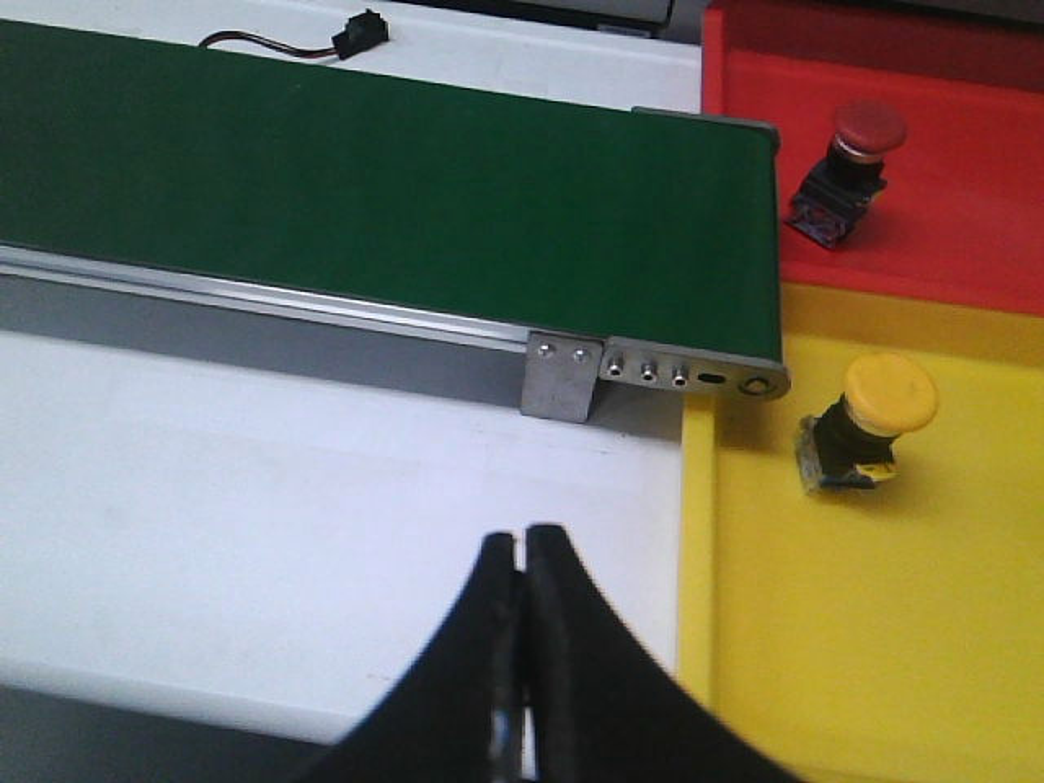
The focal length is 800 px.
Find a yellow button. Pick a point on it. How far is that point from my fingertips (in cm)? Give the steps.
Where the fingertips would meet: at (537, 593), depth ≈ 11.7 cm
Yellow button: at (893, 398), depth ≈ 32.9 cm
Ahead = object depth − fingertip depth = 32.9 − 11.7 = 21.2 cm
Right of the fingertips ≈ 15.0 cm
Down from the fingertips ≈ -2.1 cm
Distance = √(ahead² + right² + down²) = √(21.2² + 15.0² + (-2.1)²) = 26.1 cm
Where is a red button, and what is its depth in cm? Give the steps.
Position in the image: (871, 126)
Opposite edges: (836, 128), (906, 128)
Span in the image = 906 − 836 = 70 px
Real span ≈ 3.6 cm
Distance = focal length × real span / span in the image = 800 × 3.6 / 70 = 41.1 cm
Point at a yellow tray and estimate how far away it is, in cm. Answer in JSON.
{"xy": [860, 635], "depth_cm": 34.8}
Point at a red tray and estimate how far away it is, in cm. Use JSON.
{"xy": [955, 227], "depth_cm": 48.6}
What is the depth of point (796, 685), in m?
0.34
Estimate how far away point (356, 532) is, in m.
0.36
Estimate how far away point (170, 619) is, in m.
0.34
